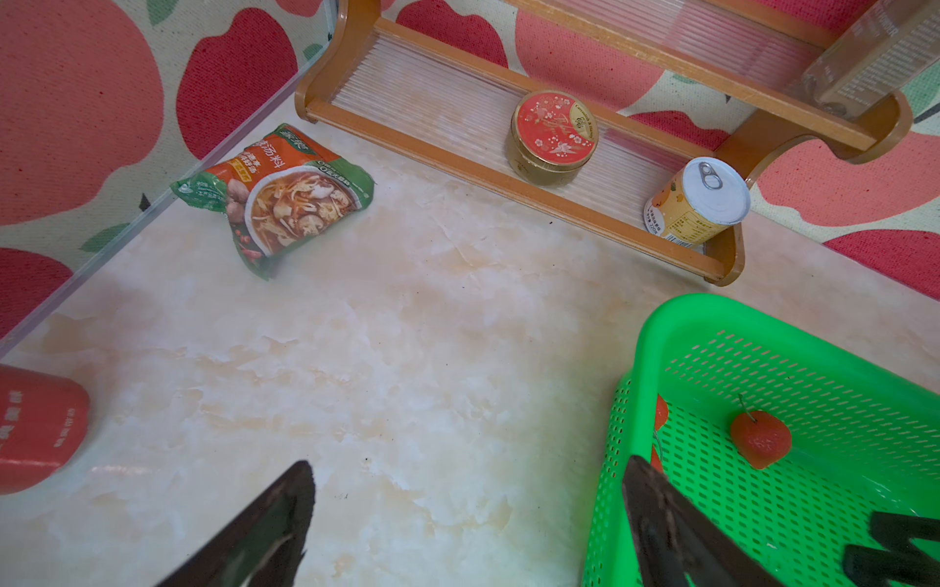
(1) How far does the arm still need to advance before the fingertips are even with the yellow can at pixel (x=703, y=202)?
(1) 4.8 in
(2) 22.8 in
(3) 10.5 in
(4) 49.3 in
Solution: 3
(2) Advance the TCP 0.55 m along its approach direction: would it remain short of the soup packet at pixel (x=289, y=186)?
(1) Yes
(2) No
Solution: 2
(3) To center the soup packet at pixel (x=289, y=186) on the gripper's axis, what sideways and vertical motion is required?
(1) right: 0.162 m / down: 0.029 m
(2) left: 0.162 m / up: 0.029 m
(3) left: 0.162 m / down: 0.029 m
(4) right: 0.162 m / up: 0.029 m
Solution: 2
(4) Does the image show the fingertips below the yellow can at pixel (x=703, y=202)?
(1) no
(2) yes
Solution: 2
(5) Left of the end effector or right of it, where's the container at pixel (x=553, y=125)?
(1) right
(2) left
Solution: 1
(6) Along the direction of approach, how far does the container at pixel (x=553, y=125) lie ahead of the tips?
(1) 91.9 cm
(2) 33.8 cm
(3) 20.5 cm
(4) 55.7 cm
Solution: 2
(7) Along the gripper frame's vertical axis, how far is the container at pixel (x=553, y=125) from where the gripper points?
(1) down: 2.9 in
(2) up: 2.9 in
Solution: 2
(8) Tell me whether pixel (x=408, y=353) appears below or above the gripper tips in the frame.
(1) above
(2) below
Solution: 1
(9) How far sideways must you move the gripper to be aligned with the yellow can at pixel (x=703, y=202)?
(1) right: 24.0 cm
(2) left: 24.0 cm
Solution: 1
